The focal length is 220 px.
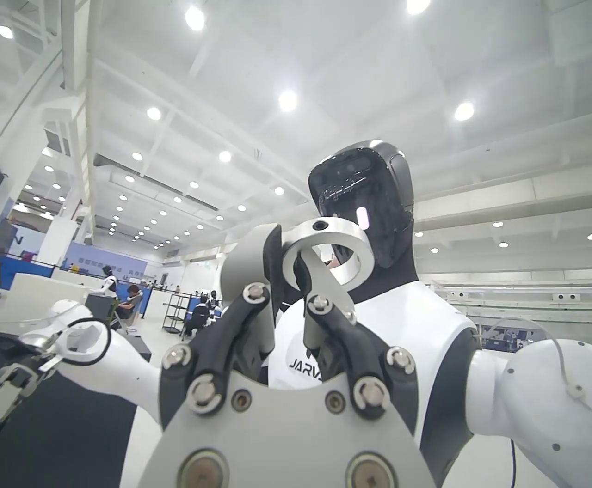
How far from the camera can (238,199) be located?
6.86 m

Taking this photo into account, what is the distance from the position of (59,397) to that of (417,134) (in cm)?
559.4

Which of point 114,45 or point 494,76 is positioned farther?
point 114,45

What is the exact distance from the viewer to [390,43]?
310.1 cm

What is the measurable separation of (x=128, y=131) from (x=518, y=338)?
10.94 meters

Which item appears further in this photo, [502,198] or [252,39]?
[502,198]

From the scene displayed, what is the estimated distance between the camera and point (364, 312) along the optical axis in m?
0.30

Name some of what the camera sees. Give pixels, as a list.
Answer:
- metal collar (329,252)

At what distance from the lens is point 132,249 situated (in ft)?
24.03

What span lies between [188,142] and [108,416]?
5722mm

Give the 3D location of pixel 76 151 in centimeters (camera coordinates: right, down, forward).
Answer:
(-522.9, -235.6, 507.4)

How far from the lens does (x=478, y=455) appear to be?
55.58 inches

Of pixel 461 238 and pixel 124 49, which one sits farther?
pixel 461 238

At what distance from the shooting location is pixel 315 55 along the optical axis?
11.258 feet

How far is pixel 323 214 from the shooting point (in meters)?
0.42

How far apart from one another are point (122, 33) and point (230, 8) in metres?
2.05

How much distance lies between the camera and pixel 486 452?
1.46m

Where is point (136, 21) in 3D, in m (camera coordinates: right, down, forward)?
(-2.528, -3.733, 3.274)
